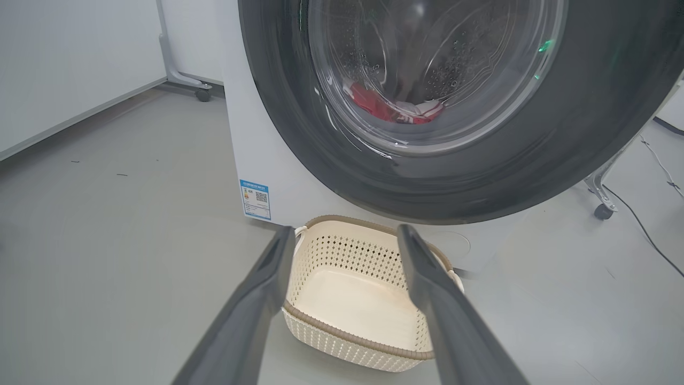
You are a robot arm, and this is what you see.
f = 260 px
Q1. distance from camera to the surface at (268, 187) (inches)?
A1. Around 21.4 in.

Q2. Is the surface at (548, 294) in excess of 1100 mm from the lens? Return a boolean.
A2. False

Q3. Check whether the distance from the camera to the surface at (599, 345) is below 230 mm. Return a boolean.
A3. False

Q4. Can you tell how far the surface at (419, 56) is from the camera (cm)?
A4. Around 40.0 cm.

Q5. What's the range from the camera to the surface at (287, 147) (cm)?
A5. Around 47.4 cm.

